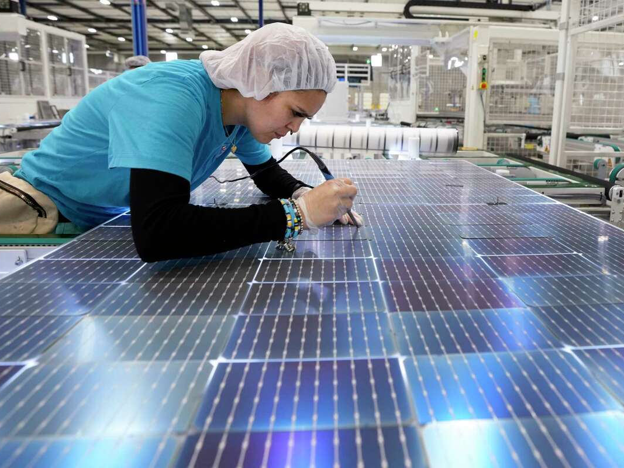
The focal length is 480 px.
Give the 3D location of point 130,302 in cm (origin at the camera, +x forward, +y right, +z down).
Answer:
(95, -36, 14)

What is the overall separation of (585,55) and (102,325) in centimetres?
516

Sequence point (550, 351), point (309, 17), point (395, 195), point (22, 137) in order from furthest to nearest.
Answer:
point (22, 137) > point (309, 17) > point (395, 195) > point (550, 351)

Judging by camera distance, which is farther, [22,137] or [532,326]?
[22,137]

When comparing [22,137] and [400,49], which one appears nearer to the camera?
[22,137]

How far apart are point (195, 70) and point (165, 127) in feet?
1.05

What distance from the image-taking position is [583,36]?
4.45 metres

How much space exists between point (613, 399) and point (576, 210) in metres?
1.28

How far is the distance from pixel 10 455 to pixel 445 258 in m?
0.98

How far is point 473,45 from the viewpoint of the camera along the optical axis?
461cm

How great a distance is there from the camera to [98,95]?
1383 mm

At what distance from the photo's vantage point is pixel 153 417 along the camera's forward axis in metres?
0.60

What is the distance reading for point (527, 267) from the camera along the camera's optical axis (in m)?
1.15

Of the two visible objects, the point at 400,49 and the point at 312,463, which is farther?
the point at 400,49

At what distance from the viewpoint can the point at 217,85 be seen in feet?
4.48

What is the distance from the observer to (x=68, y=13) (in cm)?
1514

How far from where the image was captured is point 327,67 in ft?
4.41

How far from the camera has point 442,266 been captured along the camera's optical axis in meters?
1.16

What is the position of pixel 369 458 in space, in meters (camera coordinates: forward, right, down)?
(0.53, 0.06, 0.25)

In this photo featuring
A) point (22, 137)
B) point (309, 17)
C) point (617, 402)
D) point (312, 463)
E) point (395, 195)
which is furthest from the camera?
point (22, 137)

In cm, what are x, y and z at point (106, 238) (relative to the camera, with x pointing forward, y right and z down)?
(143, -61, 1)

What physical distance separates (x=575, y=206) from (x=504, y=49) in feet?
11.8

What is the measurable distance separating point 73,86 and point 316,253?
10131 mm
